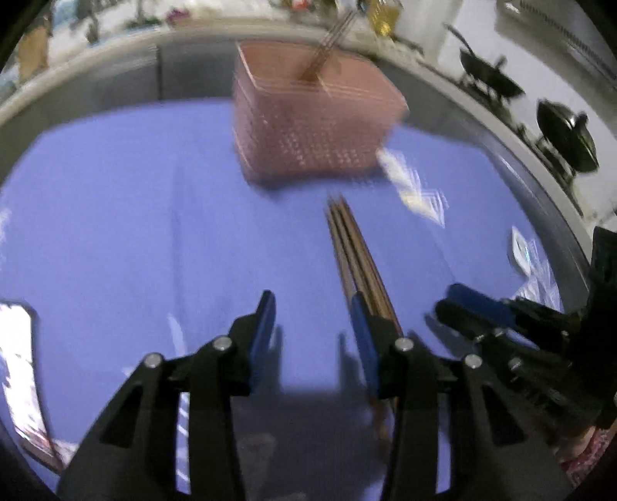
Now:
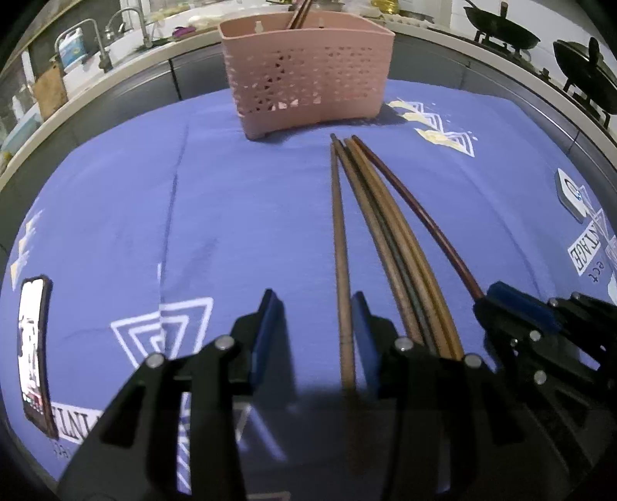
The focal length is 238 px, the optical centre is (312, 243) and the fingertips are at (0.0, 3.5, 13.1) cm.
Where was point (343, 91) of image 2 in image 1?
[344, 151]
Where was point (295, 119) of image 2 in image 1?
[296, 171]
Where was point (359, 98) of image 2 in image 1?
[355, 157]
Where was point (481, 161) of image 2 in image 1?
[449, 225]
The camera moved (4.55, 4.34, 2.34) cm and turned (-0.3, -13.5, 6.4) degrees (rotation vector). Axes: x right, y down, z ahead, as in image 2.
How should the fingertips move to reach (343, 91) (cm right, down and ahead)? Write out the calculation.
Match in image 1: (344, 151)
Lens distortion: too large to triangulate
Estimated depth ≈ 19.2 cm
Right of the camera ≈ 3.0 cm
Down from the camera ≈ -14.6 cm
From the fingertips = (right, down, depth) - fingertips = (3.0, -14.6, 19.2) - (0.0, 3.5, 13.1) = (3.0, -18.1, 6.1) cm
Is that point where the fingertips would close? no
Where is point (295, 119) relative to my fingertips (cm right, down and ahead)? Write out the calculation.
Match in image 1: (296, 171)
Lens distortion: large, but it has little effect on this depth
With the camera's turn undone = (296, 171) rotated by (0.3, 13.5, -6.4) degrees = (344, 168)
Shift in x = 344 - 295 = 49 px
Pixels from centre = 344 - 312 = 32 px
Depth = (focal length × move right - pixels from centre × move ahead) / shift = (238 × 4.55 - 32 × 2.34) / 49 = (1082.9 - 74.88) / 49 = 1008.02 / 49 = 20.6 cm
Right of the camera ≈ -1.6 cm
Down from the camera ≈ -12.0 cm
From the fingertips = (right, down, depth) - fingertips = (-1.6, -12.0, 20.6) - (0.0, 3.5, 13.1) = (-1.6, -15.5, 7.5) cm
Is that point where the fingertips would close? no
